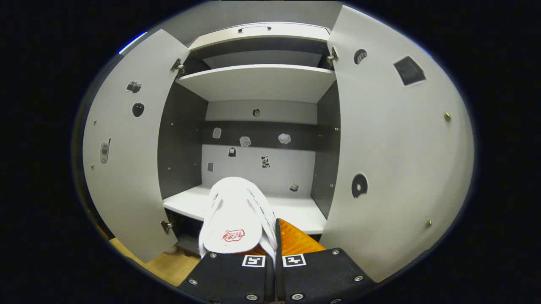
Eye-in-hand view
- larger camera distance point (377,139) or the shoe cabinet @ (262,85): the shoe cabinet @ (262,85)
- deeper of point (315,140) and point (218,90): point (315,140)
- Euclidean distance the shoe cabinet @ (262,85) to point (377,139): 38.7 cm
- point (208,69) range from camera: 43.6 cm
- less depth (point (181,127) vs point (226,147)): point (181,127)
